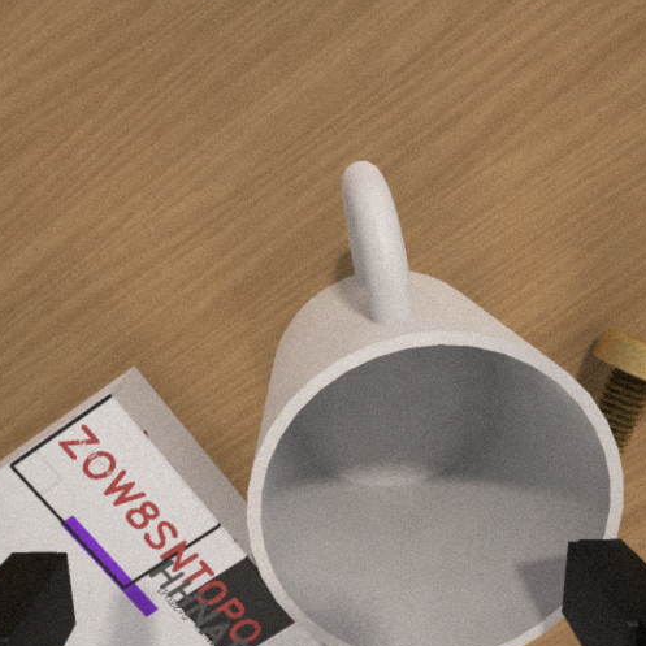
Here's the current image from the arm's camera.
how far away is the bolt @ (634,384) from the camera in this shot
7.9 in
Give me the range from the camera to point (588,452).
5.6 in
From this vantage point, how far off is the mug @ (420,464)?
8.8 in
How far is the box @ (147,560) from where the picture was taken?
8.0 in
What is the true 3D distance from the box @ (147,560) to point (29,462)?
2.0 in
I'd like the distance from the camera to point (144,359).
8.5 in
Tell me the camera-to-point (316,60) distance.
7.7 in
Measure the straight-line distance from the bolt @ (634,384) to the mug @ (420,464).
3.1 in
